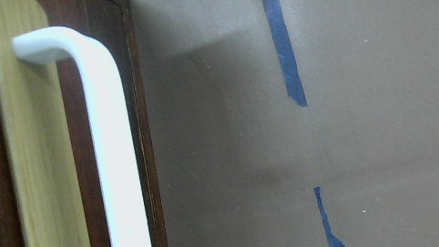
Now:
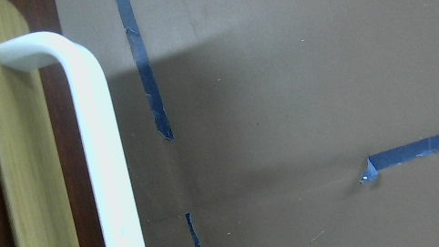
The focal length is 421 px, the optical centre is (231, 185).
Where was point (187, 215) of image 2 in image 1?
[316, 189]
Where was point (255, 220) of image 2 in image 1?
[397, 198]
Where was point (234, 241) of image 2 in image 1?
[370, 219]
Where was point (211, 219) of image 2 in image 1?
[344, 194]
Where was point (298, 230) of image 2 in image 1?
out of view
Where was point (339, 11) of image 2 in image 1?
out of view
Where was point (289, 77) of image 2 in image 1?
out of view
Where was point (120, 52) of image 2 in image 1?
[250, 7]
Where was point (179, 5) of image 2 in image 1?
out of view
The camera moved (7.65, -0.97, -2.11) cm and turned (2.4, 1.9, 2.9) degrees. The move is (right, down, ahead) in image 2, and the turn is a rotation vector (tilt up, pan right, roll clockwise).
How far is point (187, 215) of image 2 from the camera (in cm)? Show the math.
In image 1: (316, 189)
Lens distortion: small
Corrected for the turn = (316, 189) rotated by (-2.4, -1.9, -2.9) degrees = (302, 203)
Disparity in x = 302 - 187 = 115 px
Pixels from centre = 302 - 231 = 71 px
Depth = (focal length * move right - pixels from centre * move ahead) / disparity = (421 * 7.65 - 71 * (-2.11)) / 115 = (3220.65 - (-149.81)) / 115 = 3370.46 / 115 = 29.3 cm
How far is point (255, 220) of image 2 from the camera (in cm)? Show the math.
In image 1: (397, 198)
Lens distortion: small
Corrected for the turn = (397, 198) rotated by (-2.4, -1.9, -2.9) degrees = (382, 207)
Disparity in x = 382 - 255 = 127 px
Pixels from centre = 382 - 231 = 151 px
Depth = (focal length * move right - pixels from centre * move ahead) / disparity = (421 * 7.65 - 151 * (-2.11)) / 127 = (3220.65 - (-318.61)) / 127 = 3539.26 / 127 = 27.9 cm
